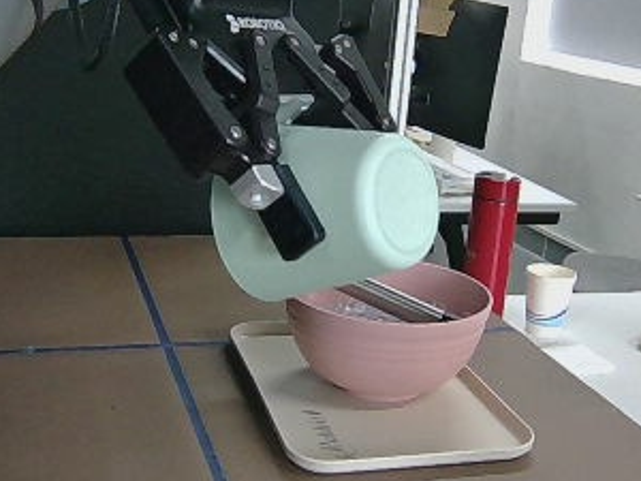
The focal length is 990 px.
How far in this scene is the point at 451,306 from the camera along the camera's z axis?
0.96 metres

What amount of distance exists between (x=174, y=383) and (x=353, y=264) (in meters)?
0.50

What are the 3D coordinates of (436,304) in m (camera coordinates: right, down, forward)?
(0.115, 0.063, 0.973)

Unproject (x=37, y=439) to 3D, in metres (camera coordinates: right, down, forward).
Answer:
(-0.230, 0.161, 0.810)

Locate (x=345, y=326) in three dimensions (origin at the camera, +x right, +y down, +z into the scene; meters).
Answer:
(0.021, 0.074, 0.851)

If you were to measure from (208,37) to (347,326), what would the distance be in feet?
1.37

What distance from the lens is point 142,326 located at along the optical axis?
3.499 feet

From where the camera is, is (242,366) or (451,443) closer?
(451,443)

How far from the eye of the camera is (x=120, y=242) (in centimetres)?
135.5

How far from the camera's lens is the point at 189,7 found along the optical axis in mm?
464

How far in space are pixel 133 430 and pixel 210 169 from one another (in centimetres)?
42.8

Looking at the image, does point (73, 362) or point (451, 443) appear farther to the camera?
point (73, 362)

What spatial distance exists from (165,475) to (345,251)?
37.1cm

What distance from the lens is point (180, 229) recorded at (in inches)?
56.32

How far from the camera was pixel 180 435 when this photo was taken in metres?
0.83

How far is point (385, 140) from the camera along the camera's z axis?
18.51 inches

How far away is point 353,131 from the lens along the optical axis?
1.575 feet

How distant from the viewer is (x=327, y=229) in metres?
0.47

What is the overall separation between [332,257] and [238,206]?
5.4cm

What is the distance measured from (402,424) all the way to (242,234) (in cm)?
42.7
